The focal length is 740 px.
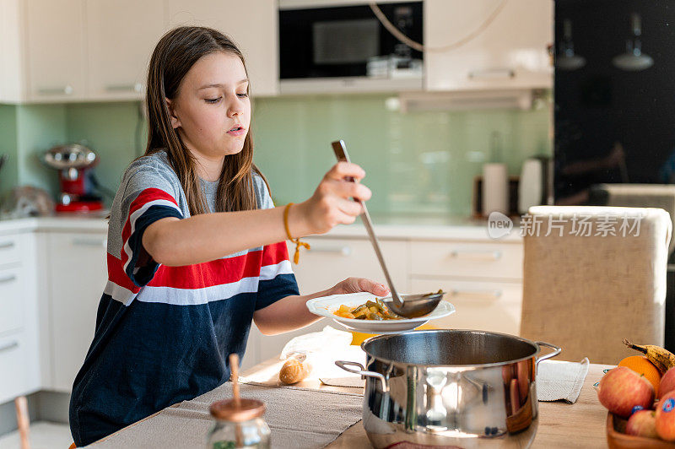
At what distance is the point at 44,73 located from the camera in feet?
11.4

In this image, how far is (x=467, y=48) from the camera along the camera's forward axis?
2895 millimetres

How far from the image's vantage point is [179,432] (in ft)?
3.10

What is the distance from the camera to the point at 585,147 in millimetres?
2342

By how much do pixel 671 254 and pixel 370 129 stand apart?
158cm

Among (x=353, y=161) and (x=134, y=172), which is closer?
(x=134, y=172)

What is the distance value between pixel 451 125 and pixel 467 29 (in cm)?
52

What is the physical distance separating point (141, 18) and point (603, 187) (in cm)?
213

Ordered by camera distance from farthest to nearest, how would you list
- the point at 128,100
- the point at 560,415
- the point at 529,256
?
1. the point at 128,100
2. the point at 529,256
3. the point at 560,415

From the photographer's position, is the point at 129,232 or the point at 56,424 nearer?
the point at 129,232

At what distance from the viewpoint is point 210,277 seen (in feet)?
4.37

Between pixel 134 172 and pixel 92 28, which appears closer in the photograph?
pixel 134 172

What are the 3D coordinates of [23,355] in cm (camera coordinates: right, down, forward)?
(-137, 57, 322)

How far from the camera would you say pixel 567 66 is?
235 cm

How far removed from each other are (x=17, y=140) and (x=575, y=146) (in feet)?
8.56

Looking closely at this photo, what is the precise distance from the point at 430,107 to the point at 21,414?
9.07 feet

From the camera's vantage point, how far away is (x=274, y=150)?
357 centimetres

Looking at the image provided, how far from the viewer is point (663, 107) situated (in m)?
2.22

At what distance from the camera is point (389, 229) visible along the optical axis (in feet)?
9.23

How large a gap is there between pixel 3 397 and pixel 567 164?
2454mm

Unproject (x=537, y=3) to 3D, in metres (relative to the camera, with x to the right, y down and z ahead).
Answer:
(0.76, -0.84, 2.81)

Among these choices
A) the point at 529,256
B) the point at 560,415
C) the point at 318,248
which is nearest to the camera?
the point at 560,415

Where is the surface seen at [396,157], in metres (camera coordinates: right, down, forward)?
(0.27, -0.31, 3.40)
